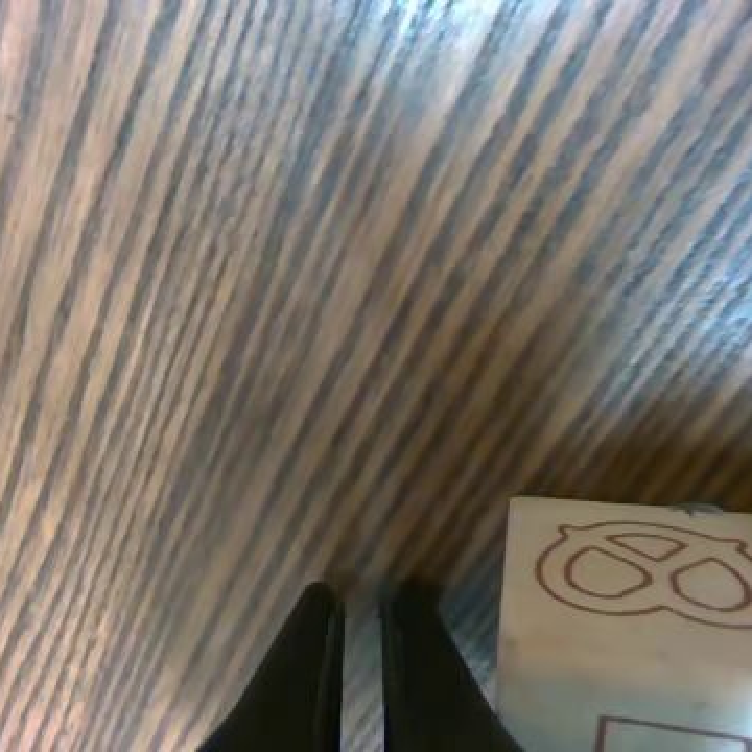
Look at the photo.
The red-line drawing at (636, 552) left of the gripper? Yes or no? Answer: No
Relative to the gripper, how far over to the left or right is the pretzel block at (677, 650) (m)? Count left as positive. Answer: -0.029
